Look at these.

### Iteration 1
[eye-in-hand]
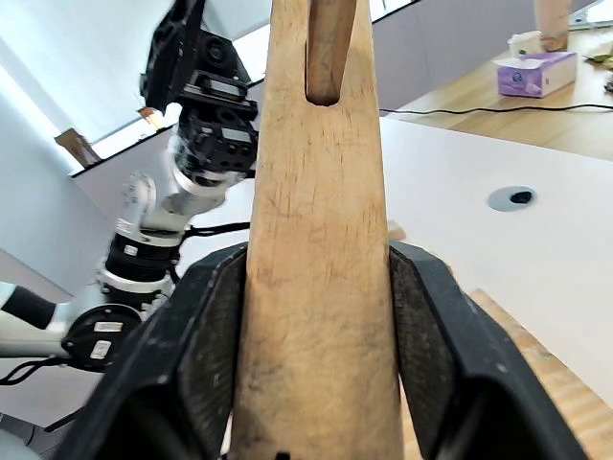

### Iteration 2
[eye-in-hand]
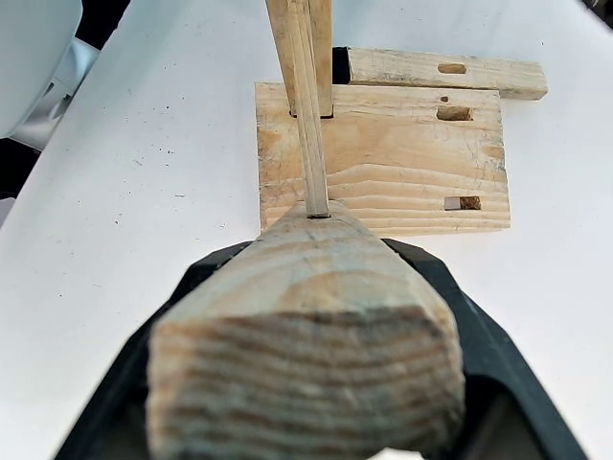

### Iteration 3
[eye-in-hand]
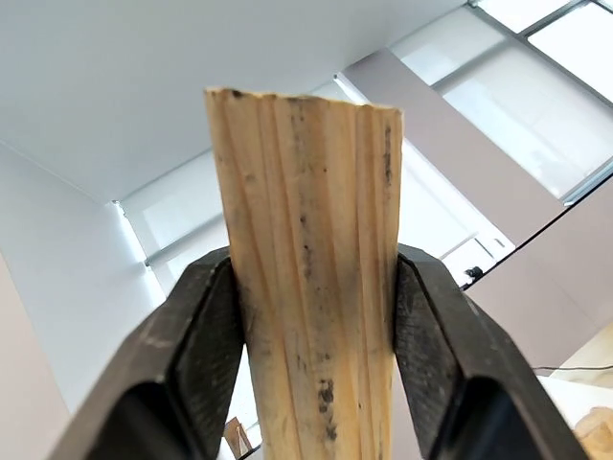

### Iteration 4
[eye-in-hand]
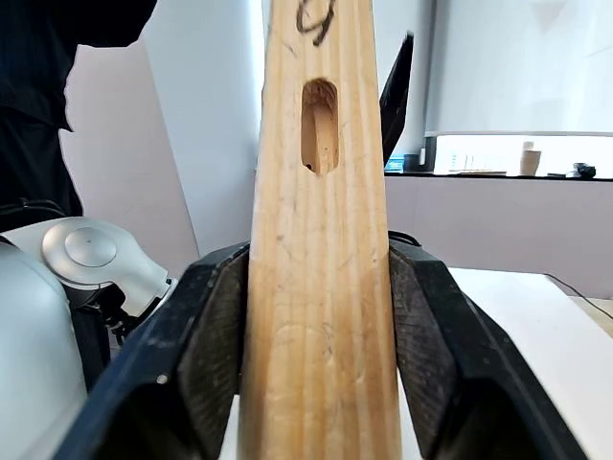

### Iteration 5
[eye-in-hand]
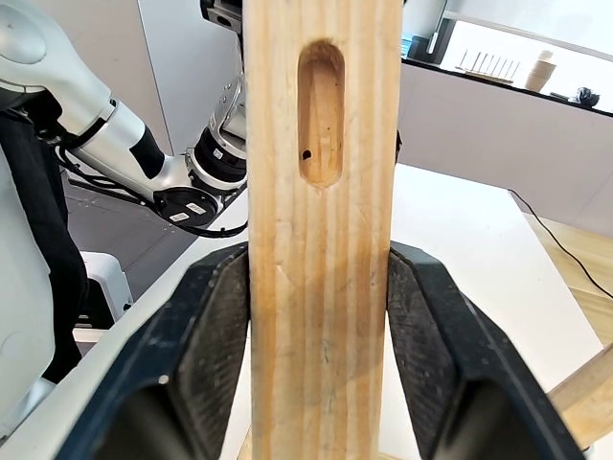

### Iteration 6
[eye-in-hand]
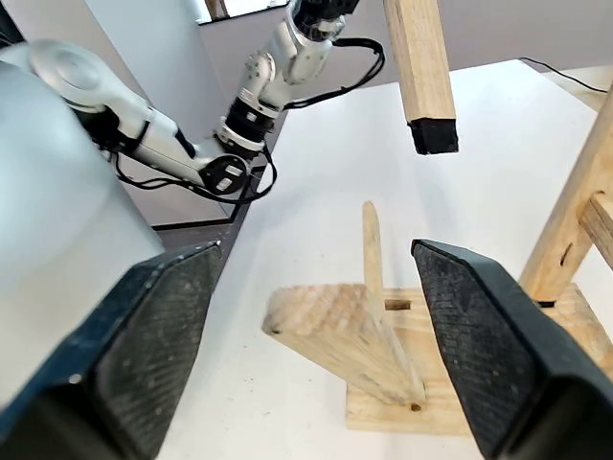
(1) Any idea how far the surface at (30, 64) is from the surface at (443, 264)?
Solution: 37.3 cm
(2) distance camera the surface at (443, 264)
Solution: 8.0 cm
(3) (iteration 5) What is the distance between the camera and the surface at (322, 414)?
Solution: 8.8 cm
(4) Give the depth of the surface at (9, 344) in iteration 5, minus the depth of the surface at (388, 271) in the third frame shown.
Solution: 15.7 cm
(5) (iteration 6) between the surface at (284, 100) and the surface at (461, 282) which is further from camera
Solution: the surface at (284, 100)
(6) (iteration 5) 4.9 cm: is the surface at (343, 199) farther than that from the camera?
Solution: yes
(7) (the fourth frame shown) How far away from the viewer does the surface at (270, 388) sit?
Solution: 7.0 cm
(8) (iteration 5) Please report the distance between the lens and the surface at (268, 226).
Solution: 8.0 cm
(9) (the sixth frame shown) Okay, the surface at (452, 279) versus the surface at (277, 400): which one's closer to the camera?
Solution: the surface at (452, 279)
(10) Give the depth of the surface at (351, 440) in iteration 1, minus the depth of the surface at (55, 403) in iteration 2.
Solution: -17.3 cm
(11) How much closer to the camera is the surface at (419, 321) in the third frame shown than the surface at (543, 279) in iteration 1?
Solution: 23.5 cm
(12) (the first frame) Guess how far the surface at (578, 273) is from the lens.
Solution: 29.1 cm
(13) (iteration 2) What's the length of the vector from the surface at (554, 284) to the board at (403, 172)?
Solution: 25.0 cm
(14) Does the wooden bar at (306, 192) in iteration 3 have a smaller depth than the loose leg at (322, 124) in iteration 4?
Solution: yes
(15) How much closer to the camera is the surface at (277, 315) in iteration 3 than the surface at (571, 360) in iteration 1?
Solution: 16.1 cm
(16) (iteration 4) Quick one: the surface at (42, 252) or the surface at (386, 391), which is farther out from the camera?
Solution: the surface at (42, 252)
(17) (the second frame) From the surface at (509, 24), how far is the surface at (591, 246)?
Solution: 26.4 cm
